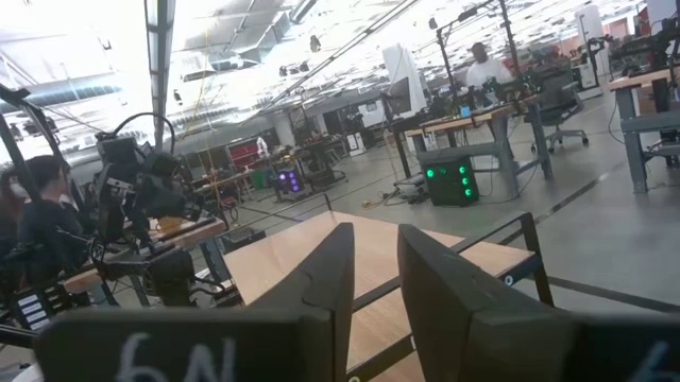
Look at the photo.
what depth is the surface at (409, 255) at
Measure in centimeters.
9.2 cm.
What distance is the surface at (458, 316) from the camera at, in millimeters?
65 mm.
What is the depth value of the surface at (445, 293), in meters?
0.071 m.
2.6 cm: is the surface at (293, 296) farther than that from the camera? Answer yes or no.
Yes.
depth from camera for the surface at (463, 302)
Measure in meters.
0.064 m.
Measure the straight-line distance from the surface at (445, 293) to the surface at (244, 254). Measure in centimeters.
50.6 cm.
